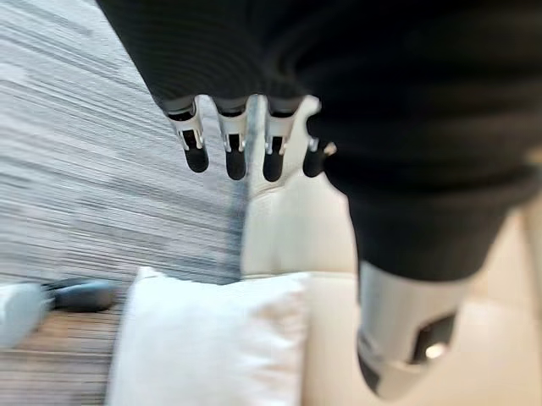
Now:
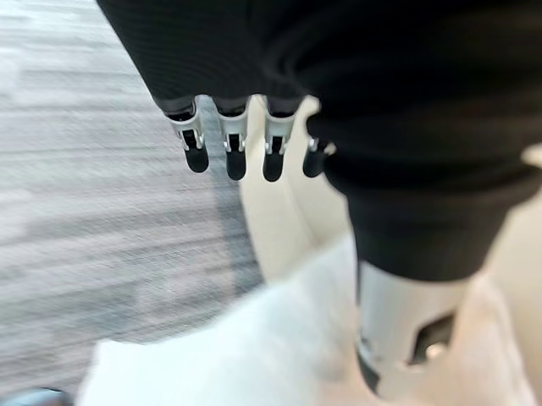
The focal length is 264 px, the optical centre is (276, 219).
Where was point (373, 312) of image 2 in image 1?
on the gripper
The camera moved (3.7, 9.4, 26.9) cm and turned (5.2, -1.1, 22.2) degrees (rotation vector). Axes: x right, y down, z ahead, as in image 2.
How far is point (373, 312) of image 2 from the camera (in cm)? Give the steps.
Match in image 1: it moves with the camera, so can't triangulate
Depth: about 6.6 cm
